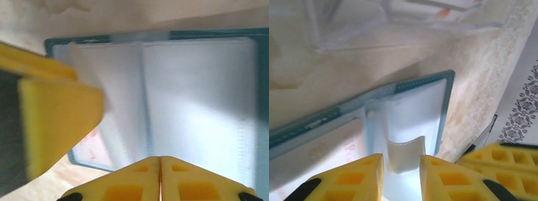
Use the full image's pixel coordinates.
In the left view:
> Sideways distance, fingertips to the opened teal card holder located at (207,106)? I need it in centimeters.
right by 2.4
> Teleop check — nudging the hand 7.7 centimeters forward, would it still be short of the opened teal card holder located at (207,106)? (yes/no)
no
